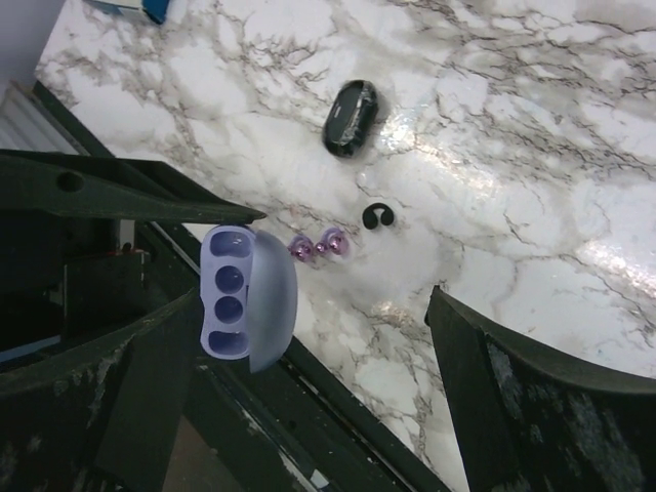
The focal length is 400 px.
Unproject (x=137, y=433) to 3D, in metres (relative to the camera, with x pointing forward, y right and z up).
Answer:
(0.097, -0.047, -0.045)

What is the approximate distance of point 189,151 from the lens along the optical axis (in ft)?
1.44

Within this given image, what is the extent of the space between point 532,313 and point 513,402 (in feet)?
0.80

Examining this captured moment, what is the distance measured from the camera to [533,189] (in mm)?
299

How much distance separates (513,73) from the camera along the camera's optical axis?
30.8 cm

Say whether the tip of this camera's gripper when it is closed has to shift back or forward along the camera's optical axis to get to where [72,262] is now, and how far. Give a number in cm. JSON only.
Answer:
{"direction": "forward", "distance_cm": 4.5}

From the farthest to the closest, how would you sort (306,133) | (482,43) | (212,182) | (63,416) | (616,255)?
(212,182) → (306,133) → (482,43) → (616,255) → (63,416)

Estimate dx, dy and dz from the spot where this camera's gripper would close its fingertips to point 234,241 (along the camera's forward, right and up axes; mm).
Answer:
(34, -38, 23)

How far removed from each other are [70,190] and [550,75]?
1.049ft

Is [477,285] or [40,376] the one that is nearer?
[40,376]

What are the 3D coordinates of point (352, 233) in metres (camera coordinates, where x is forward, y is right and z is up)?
(0.359, 0.019, 0.013)

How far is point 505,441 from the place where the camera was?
85 millimetres

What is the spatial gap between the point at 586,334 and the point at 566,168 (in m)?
0.12

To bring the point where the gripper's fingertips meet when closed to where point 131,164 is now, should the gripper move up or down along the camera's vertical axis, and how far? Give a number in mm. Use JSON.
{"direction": "up", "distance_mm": 62}

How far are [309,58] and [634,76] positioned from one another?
0.26 meters

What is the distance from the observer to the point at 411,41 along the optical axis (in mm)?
341

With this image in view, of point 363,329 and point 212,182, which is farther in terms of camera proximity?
point 212,182

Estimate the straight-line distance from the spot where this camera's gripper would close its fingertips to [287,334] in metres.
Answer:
0.03

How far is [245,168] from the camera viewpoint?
1.340ft

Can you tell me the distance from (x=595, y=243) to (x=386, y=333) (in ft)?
0.56

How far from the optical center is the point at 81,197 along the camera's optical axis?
0.16 m

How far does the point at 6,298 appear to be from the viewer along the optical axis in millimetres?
185

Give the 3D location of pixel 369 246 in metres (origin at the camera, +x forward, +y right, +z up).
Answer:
(0.351, 0.034, 0.001)

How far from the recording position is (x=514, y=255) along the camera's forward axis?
0.995 feet

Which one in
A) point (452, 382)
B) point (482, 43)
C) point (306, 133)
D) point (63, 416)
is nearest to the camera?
point (63, 416)

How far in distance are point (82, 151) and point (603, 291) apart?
23.14 inches

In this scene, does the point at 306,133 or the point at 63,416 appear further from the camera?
the point at 306,133
